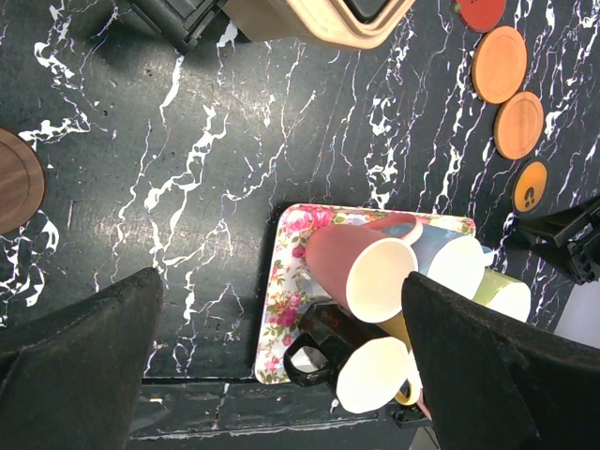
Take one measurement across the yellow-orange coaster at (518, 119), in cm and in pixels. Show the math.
Actual size ≈ 8.9 cm
Edge pixels: (514, 159), (523, 92)
Apparent size = √((523 - 514)² + (159 - 92)²) = 68 px
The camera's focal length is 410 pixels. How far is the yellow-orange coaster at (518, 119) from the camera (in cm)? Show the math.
Depth = focal length × actual size / apparent size = 410 × 8.9 / 68 = 53.7 cm
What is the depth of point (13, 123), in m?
0.31
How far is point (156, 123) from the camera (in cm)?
35.3
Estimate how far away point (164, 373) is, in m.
0.42
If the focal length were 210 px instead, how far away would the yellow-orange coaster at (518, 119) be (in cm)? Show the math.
Depth = focal length × actual size / apparent size = 210 × 8.9 / 68 = 27.5 cm
